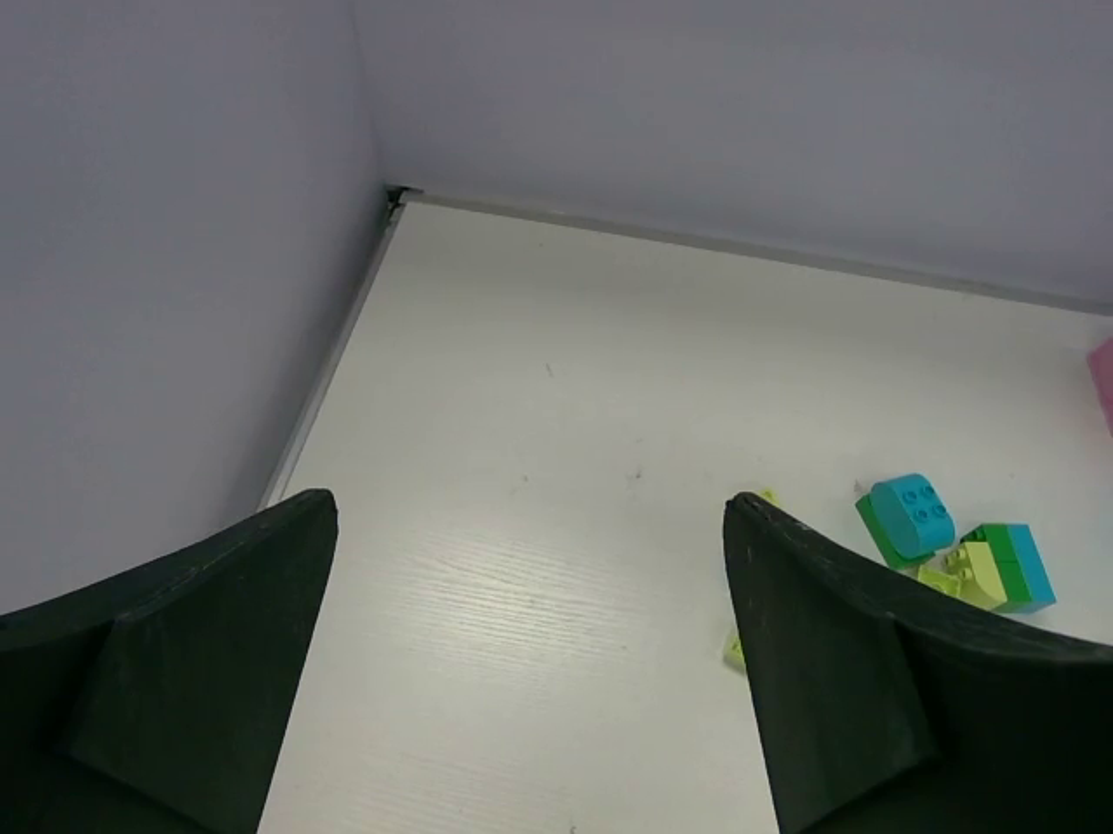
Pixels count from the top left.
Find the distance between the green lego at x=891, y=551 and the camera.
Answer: 20.9 in
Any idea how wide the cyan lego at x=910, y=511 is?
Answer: 1.8 in
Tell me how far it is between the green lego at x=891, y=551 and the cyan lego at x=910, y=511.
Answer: 1.7 in
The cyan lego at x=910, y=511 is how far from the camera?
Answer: 19.9 in
